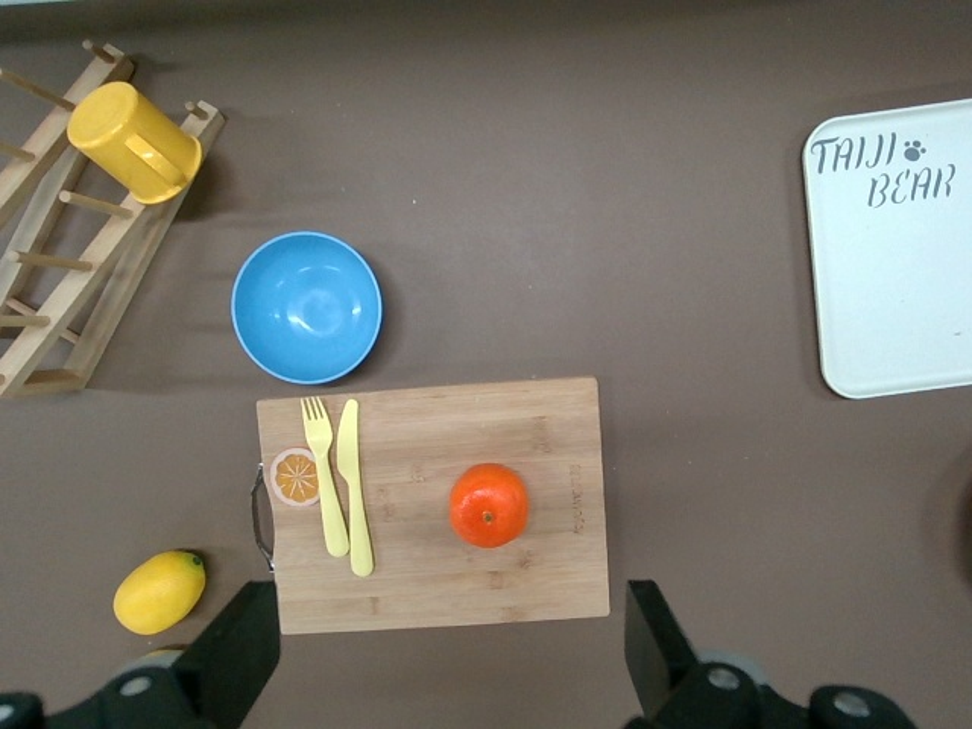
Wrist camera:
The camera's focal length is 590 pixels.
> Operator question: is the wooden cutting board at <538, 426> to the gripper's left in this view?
No.
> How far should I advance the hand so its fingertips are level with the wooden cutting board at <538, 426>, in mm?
About 399 mm.
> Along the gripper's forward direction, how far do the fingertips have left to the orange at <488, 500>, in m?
About 0.343 m.
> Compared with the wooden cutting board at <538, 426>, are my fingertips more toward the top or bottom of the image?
Bottom.
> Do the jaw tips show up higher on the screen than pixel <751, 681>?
Yes.
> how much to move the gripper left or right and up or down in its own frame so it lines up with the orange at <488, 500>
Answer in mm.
Right 7 mm / down 81 mm.
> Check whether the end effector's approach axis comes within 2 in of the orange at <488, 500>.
No.
